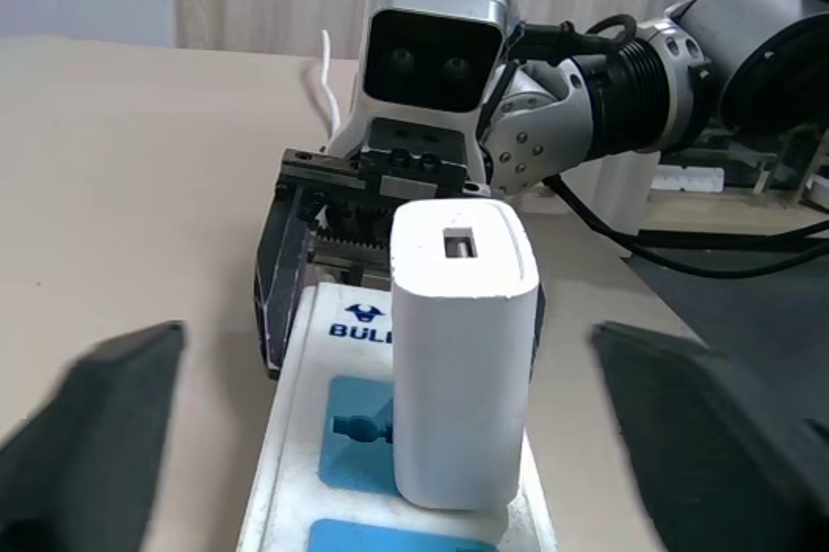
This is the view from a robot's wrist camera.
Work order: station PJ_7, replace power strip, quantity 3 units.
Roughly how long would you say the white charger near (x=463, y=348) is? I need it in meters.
0.060
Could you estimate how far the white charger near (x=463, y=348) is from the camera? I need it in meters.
0.100
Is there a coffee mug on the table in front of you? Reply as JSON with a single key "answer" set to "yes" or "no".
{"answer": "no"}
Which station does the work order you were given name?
The work order names station PJ_7.
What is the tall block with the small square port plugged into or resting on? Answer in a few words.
A white and blue power strip
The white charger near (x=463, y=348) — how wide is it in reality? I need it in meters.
0.024
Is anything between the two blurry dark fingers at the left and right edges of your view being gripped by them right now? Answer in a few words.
No, they're open and touching nothing
